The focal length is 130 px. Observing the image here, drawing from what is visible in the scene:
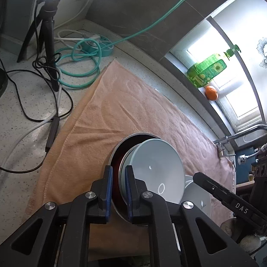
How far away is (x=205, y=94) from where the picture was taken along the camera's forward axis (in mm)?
563

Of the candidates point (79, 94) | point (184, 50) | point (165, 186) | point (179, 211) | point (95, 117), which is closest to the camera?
point (179, 211)

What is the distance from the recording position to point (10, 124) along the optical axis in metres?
0.170

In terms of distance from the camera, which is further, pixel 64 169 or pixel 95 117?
pixel 95 117

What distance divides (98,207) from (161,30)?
526 mm

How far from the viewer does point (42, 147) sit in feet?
0.650

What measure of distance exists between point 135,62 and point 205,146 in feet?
1.412

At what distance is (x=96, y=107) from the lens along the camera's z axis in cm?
25.0

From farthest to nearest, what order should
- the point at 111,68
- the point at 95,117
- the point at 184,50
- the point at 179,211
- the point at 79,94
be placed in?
the point at 184,50, the point at 111,68, the point at 79,94, the point at 95,117, the point at 179,211

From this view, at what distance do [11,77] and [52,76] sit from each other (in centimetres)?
11.8

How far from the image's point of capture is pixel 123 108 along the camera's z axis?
292 mm

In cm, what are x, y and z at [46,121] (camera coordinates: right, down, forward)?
(-15.0, -2.3, 19.3)

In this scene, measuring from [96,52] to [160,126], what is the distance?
11.45 inches

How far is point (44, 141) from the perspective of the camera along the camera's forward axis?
0.203 meters

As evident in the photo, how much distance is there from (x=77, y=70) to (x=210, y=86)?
0.586 m

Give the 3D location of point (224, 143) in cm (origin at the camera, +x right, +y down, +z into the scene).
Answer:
(43.3, 4.7, 52.1)

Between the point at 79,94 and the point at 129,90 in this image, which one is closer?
the point at 79,94

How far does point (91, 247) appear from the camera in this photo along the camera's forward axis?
156 mm

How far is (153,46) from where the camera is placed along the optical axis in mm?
429

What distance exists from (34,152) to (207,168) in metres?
0.521

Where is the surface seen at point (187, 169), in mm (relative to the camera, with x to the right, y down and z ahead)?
(158, 103, 349)

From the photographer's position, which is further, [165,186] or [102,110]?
[102,110]

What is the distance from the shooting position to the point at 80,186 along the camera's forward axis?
0.617 feet
